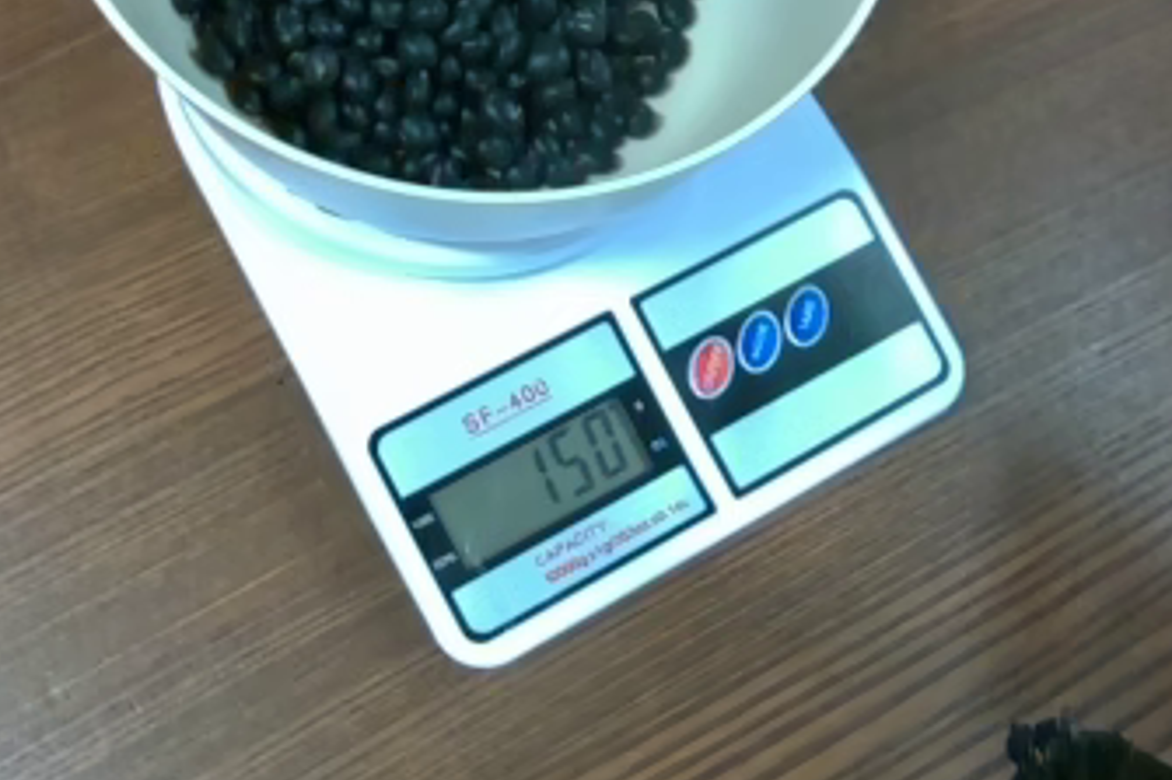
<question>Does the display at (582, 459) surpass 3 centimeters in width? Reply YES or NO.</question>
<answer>NO</answer>
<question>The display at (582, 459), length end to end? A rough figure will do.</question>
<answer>5 centimeters</answer>
